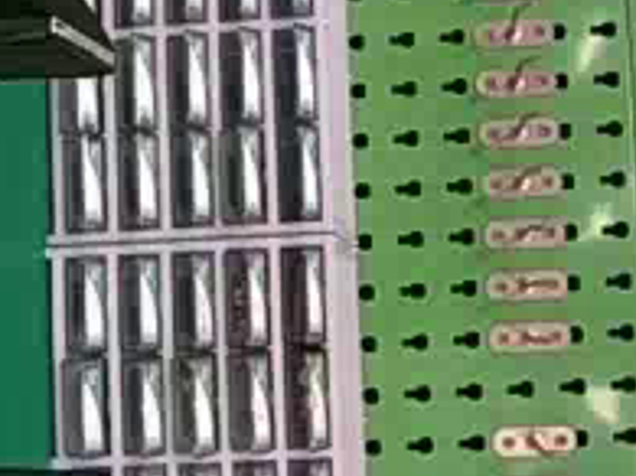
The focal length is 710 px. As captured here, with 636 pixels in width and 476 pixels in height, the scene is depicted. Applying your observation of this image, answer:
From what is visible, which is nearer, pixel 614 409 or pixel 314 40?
pixel 314 40

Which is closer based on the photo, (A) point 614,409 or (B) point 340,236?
(B) point 340,236

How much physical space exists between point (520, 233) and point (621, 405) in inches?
7.49

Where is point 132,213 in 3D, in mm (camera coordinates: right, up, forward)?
(-139, 18, 568)

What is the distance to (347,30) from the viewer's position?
2.238ft

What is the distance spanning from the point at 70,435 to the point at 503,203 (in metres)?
0.420

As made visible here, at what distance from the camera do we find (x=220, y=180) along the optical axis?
555mm

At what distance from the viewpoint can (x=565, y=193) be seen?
2.139ft

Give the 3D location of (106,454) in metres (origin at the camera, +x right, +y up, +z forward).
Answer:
(-0.154, -0.161, 0.540)

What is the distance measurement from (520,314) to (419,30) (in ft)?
0.932

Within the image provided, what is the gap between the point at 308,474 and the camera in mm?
518

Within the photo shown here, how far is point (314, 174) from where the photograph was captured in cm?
53.9

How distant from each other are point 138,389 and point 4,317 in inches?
4.02

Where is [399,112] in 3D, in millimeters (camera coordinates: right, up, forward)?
(81, 122, 689)

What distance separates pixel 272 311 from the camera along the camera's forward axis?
534 mm

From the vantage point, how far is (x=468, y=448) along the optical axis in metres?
0.664

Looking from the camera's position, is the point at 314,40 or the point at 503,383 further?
the point at 503,383

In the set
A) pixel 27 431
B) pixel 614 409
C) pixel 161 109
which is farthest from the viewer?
pixel 614 409

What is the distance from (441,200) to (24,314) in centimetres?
36.7

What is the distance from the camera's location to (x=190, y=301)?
547mm

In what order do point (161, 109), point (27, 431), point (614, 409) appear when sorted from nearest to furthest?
1. point (27, 431)
2. point (161, 109)
3. point (614, 409)

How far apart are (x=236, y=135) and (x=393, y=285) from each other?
221 mm

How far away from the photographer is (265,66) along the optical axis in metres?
0.558
